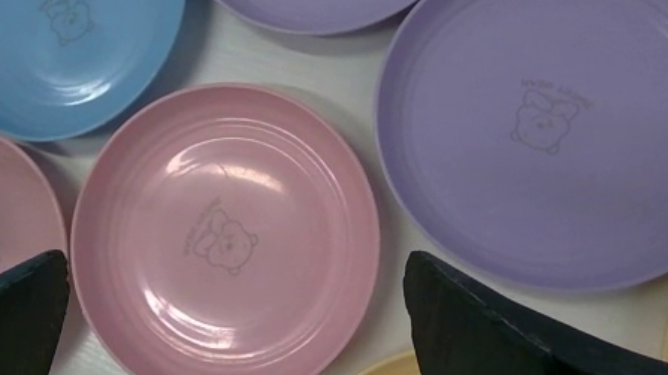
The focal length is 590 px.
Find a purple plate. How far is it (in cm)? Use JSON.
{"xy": [549, 96], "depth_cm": 34.2}
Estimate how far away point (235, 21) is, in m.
0.40
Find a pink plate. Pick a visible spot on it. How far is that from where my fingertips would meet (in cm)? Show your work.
Where the fingertips would meet: at (233, 262), depth ≈ 14.9 cm
Pink plate: at (223, 245), depth ≈ 38.3 cm
Forward = object depth − fingertip depth = 38.3 − 14.9 = 23.4 cm
Right of the fingertips ≈ -1.5 cm
Down from the fingertips ≈ 1.8 cm
Straight-line distance = √(forward² + right² + down²) = √(23.4² + (-1.5)² + 1.8²) = 23.5 cm
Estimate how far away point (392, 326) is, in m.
0.35
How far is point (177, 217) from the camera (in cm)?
39.3
